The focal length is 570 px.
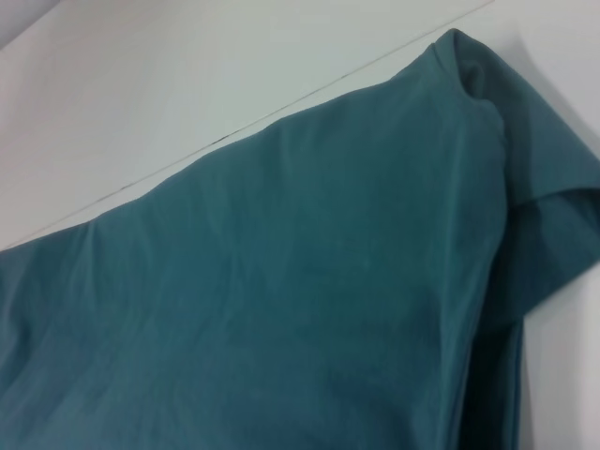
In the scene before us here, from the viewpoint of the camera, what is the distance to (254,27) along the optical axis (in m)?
0.519

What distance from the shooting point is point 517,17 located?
12.91 inches

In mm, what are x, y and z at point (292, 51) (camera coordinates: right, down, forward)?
(-10, -142, 457)

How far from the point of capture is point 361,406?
0.812 feet

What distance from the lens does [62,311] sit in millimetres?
429

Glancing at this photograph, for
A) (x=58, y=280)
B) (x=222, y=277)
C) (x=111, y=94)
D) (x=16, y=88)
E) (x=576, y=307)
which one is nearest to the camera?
(x=576, y=307)

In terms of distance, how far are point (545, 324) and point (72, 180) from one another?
488 millimetres

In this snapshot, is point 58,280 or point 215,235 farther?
point 58,280

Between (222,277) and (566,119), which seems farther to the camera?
(222,277)

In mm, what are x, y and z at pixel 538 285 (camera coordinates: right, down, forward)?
(96, 24, 236)

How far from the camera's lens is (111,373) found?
1.180 ft

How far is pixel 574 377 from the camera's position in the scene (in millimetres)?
217

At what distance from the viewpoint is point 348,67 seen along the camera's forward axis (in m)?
0.400

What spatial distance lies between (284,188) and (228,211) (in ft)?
0.150

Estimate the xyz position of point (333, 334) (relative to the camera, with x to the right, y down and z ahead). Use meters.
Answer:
(0.014, 0.052, 0.274)

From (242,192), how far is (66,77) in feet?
1.736

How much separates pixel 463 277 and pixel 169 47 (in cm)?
47.8

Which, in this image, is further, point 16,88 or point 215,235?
point 16,88

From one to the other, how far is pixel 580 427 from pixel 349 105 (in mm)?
206

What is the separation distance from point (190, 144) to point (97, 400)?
0.216 m

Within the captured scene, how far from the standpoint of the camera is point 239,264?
33.5 cm

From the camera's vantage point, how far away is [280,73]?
0.450 metres

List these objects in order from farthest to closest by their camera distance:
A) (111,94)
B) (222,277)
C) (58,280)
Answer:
1. (111,94)
2. (58,280)
3. (222,277)
